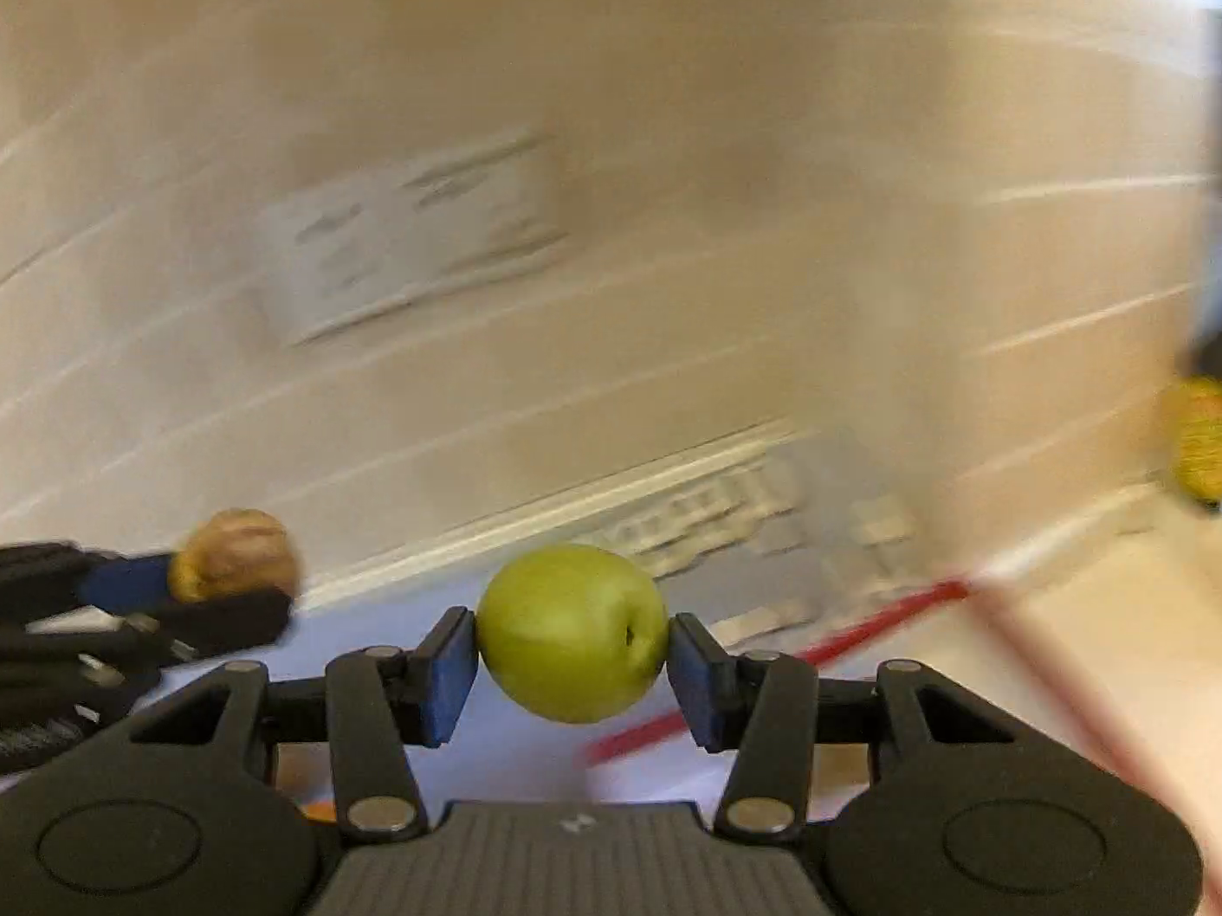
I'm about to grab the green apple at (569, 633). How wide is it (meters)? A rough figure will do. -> I'd say 0.04 meters.
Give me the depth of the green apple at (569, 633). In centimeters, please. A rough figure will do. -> Estimated at 12 centimeters.
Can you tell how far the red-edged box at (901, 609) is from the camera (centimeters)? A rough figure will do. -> Maybe 31 centimeters.
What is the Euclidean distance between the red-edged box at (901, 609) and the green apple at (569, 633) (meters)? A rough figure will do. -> Roughly 0.26 meters.
